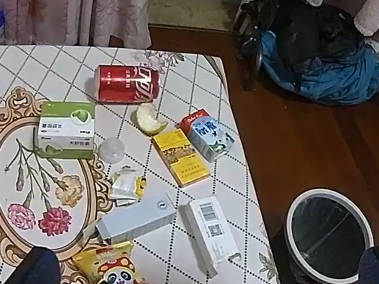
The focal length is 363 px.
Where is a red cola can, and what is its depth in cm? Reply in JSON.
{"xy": [127, 84], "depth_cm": 59.1}
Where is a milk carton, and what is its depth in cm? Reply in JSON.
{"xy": [207, 134], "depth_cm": 60.0}
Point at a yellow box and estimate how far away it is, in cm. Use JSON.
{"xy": [180, 157], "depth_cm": 57.9}
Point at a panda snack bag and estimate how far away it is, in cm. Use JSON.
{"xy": [114, 271], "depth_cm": 40.5}
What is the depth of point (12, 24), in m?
1.08
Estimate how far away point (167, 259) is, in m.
0.49
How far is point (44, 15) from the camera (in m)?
1.08
